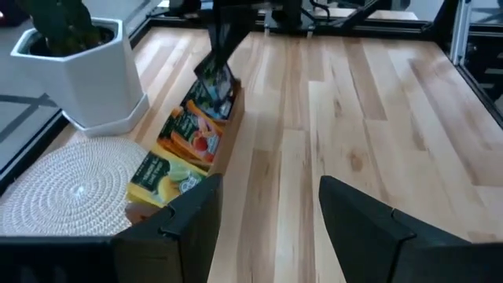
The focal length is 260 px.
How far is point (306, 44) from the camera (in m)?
0.610
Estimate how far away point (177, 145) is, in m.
0.310
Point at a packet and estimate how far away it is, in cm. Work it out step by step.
Pixel: (167, 176)
Opposite edges: (151, 204), (180, 158)
Size in the image = sqrt((180 - 151)^2 + (204 - 158)^2) = 54 px
Actual size ≈ 6.3 cm
Depth = focal length * actual size / size in the image = 260 * 6.3 / 54 = 30.3 cm
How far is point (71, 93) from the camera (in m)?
0.337
